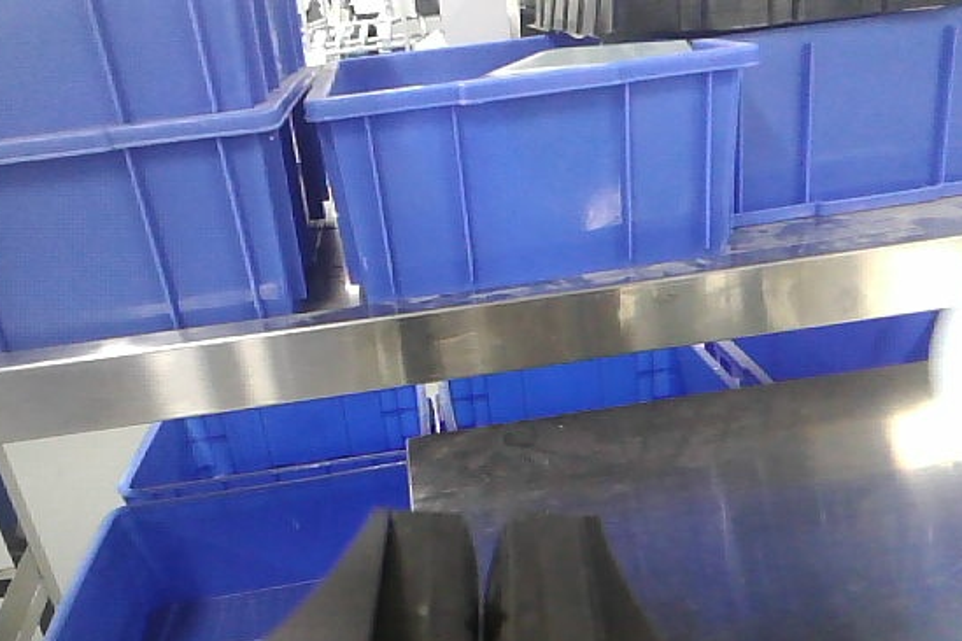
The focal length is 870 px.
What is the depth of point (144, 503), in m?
1.12
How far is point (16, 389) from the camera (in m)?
0.64
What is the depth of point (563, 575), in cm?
10.0
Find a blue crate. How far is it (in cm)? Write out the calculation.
Pixel: (102, 232)
Edges: (102, 127), (130, 334)
Size in the image = sqrt((130 - 102)^2 + (334 - 127)^2) = 209 px
Real size ≈ 15.8 cm
Depth = focal length * real size / size in the image = 870 * 15.8 / 209 = 65.8 cm
